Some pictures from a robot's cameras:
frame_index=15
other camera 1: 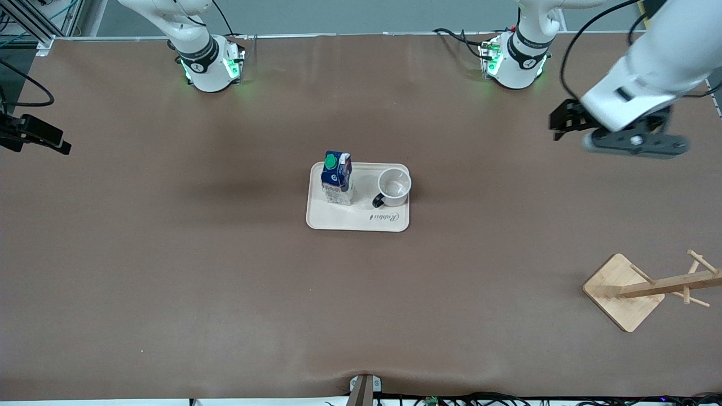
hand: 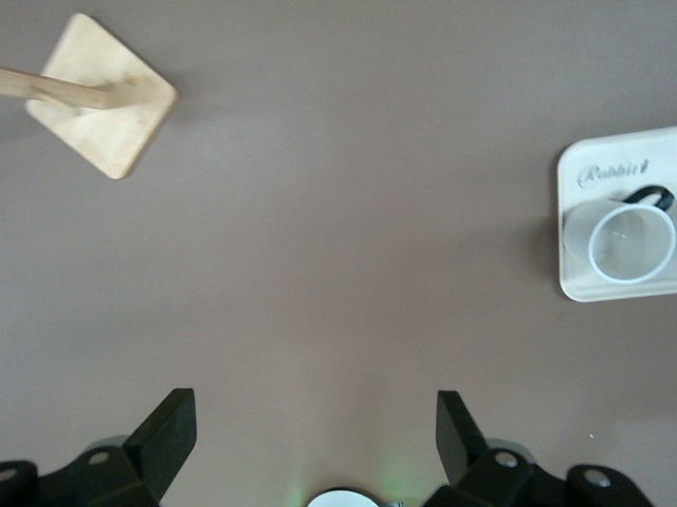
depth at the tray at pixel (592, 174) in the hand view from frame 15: 0.540 m.
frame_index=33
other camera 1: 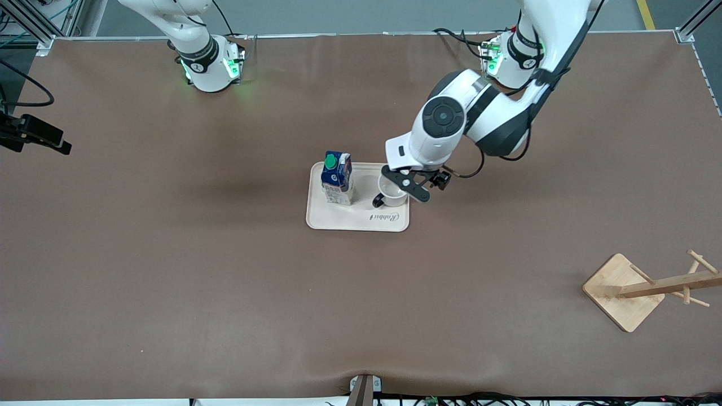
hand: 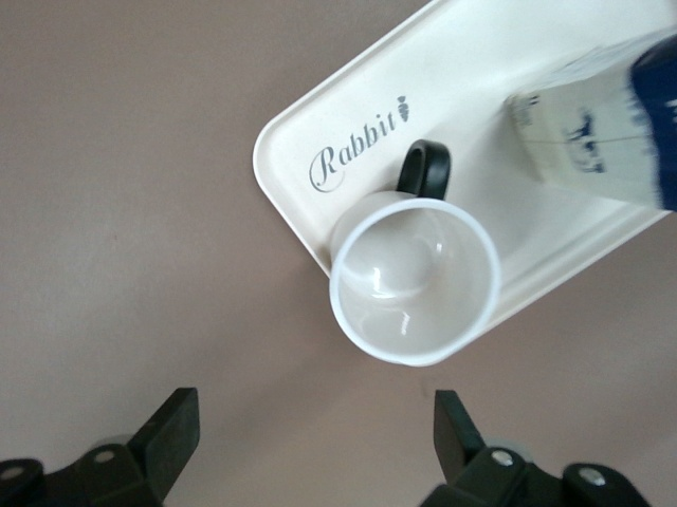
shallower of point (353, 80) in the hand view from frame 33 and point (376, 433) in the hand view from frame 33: Point (353, 80) in the hand view from frame 33.
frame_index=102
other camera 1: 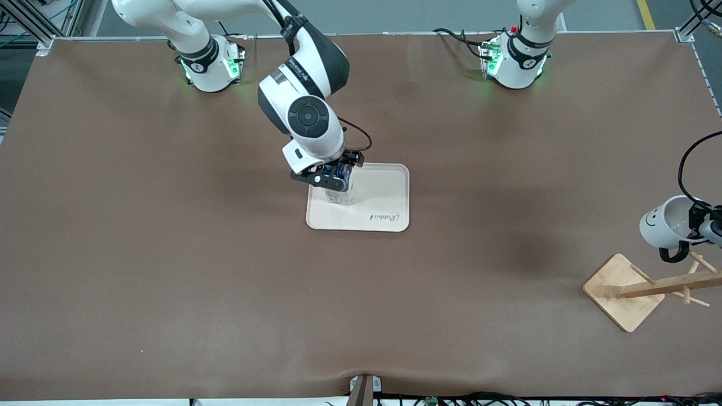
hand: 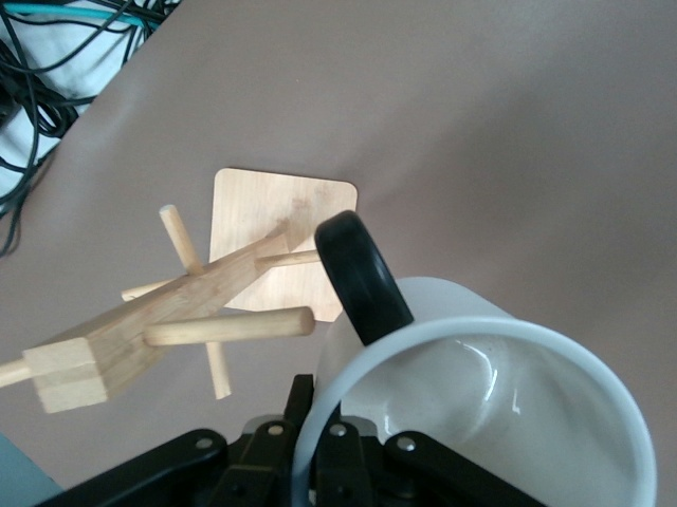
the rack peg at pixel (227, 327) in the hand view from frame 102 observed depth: 0.153 m.
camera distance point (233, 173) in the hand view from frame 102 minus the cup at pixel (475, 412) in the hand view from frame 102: 0.275 m.
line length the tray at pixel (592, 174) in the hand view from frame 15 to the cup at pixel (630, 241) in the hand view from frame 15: 0.102 m.
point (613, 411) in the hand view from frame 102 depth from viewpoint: 0.123 m.
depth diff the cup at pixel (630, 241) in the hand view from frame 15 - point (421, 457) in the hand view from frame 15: -0.134 m.
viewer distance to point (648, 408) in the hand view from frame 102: 0.478 m.
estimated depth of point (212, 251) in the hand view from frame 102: 0.482 m.
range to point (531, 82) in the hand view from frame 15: 0.520 m.
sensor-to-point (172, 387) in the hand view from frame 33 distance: 0.333 m.
